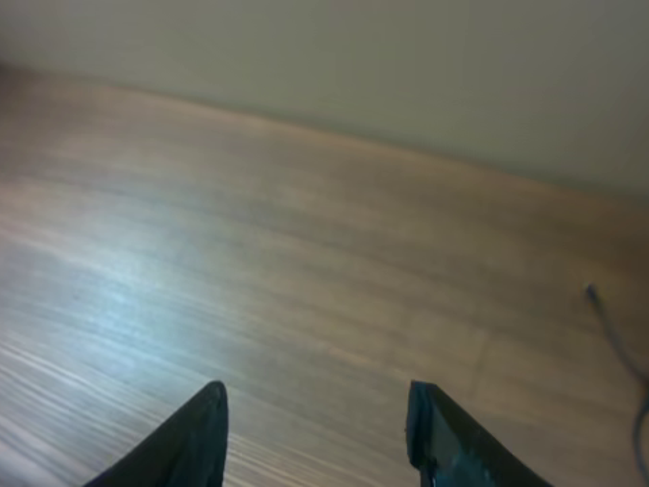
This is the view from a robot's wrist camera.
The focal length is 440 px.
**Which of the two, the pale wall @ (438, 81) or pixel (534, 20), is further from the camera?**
pale wall @ (438, 81)

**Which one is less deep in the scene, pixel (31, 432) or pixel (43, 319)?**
pixel (31, 432)

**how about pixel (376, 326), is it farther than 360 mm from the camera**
Yes

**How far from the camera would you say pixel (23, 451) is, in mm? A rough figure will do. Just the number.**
511

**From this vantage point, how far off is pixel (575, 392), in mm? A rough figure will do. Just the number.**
521

